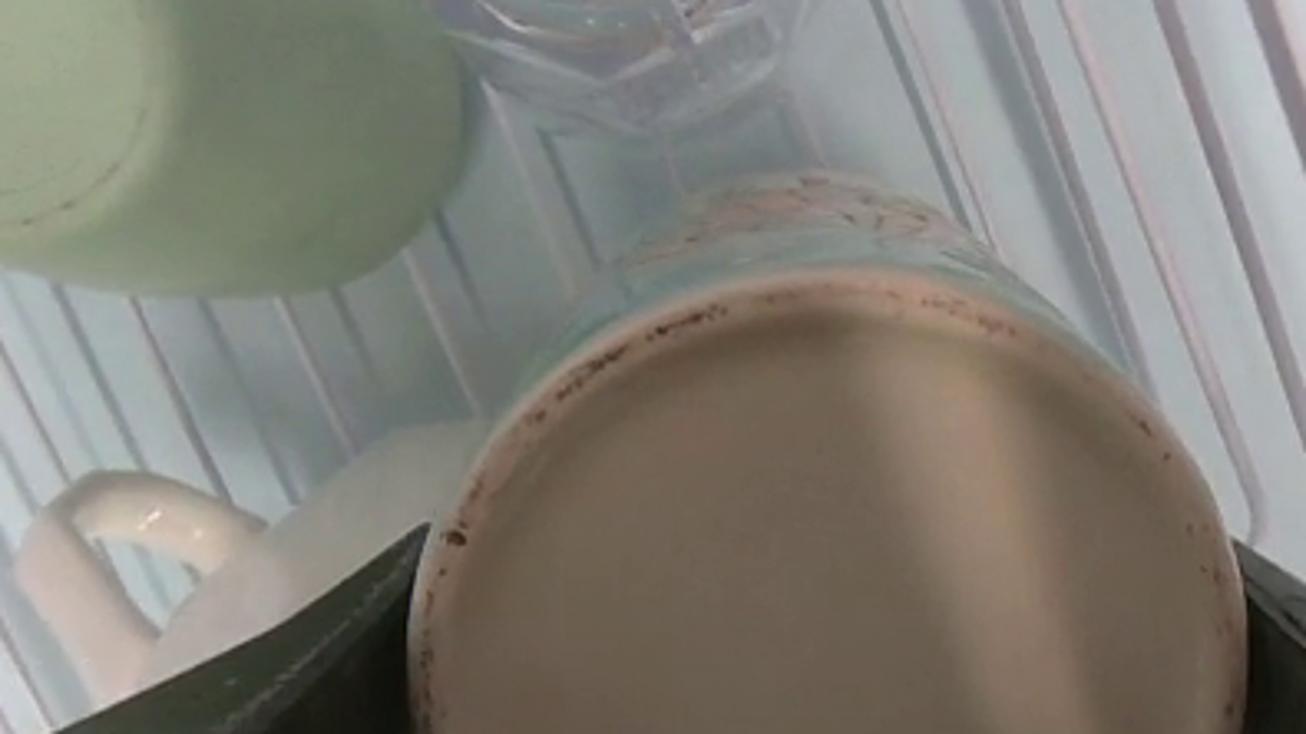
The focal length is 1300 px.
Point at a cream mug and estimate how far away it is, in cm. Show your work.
Pixel: (259, 573)
Edges: (40, 615), (473, 425)
Apparent size = sqrt((473 - 40)**2 + (615 - 425)**2) = 473 px
Actual size ~ 8.3 cm
Distance = focal length * actual size / apparent size = 1300 * 8.3 / 473 = 22.8 cm
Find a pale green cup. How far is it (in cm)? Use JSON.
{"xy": [107, 71], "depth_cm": 16.6}
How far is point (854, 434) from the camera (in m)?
0.106
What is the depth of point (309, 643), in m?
0.106
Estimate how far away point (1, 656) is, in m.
0.307
